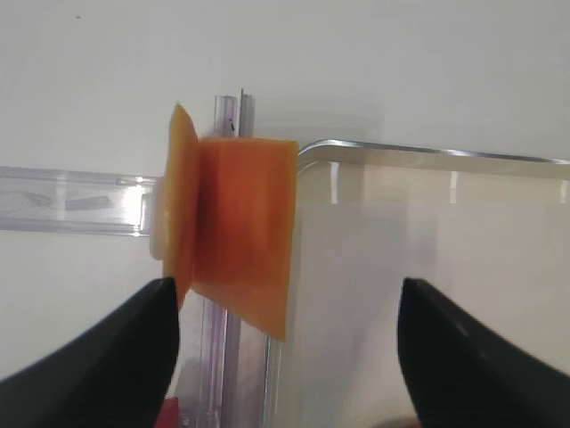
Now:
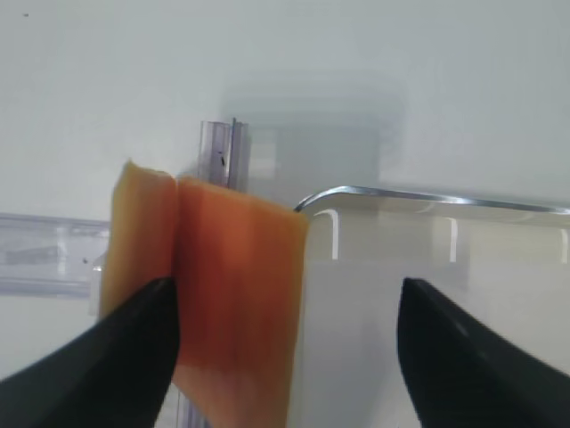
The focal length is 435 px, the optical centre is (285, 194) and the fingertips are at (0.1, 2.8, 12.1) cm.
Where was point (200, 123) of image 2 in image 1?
[214, 97]
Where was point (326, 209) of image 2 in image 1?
[317, 161]
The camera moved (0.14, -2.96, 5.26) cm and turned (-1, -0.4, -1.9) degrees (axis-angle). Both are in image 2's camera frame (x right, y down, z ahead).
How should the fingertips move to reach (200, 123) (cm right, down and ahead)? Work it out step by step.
Match in image 1: (214, 97)
Lens distortion: small
With the camera's turn undone = (214, 97) rotated by (1, 0.4, 1.9) degrees = (220, 87)
Parallax in y = 87 − 123 = -36 px
Pixels from centre = 87 − 194 = -107 px
Depth = (focal length × move down − pixels from centre × move ahead) ÷ parallax = (435 × (-2.96) − (-107) × 5.26) ÷ (-36) = (-1287.6 − (-562.82)) ÷ (-36) = -724.78 ÷ (-36) = 20.1 cm
Right of the camera = (x − centre x) × depth ÷ focal length = (200 − 285) × 20.1 ÷ 435 = -3.9 cm
Down from the camera = (y − centre y) × depth ÷ focal length = (123 − 194) × 20.1 ÷ 435 = -3.3 cm
Offset = (right, down, depth) − fingertips = (-3.9, -3.3, 20.1) − (0.1, 2.8, 12.1) = (-4.0, -6.1, 8.0) cm
Is that point where the fingertips would close? no
